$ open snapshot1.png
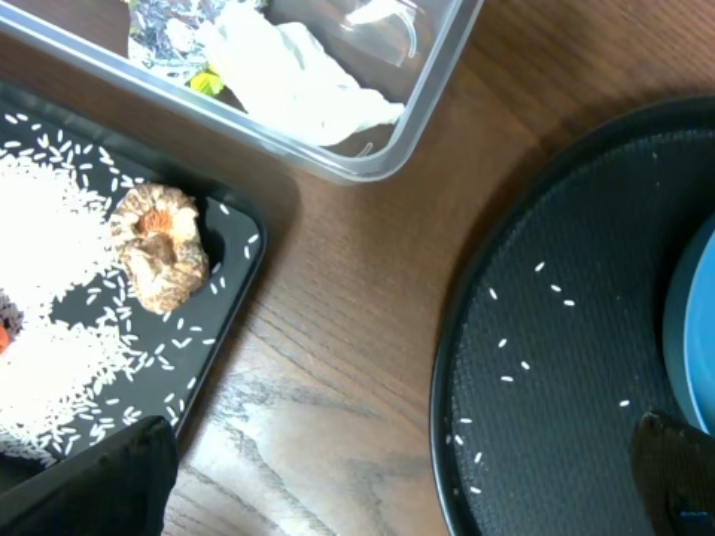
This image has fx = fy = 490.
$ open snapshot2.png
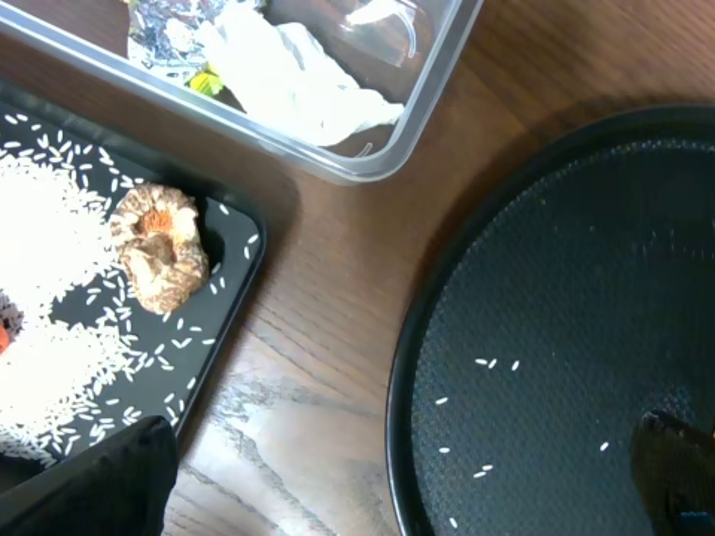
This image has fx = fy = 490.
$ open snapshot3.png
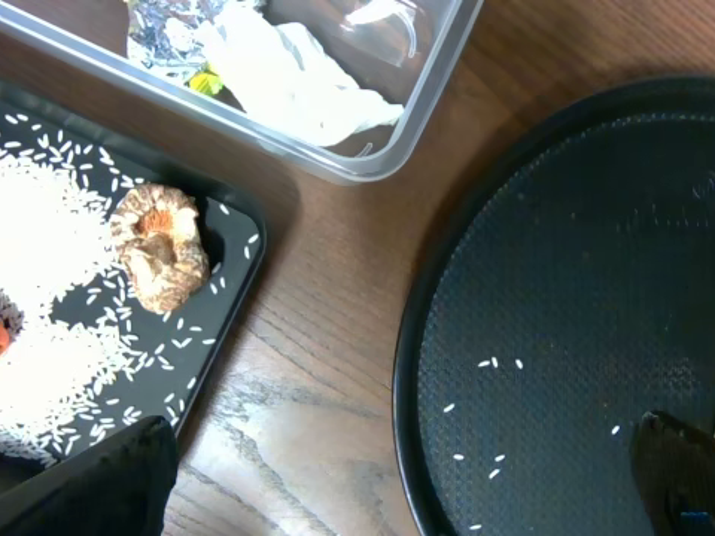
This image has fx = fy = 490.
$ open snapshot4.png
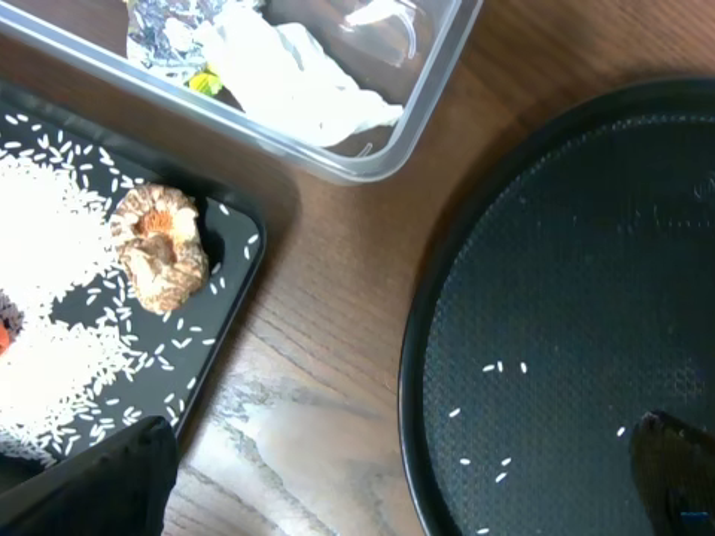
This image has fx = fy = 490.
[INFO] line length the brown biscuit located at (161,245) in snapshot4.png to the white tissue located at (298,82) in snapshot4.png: 10.7 centimeters
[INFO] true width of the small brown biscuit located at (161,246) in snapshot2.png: 4.0 centimeters
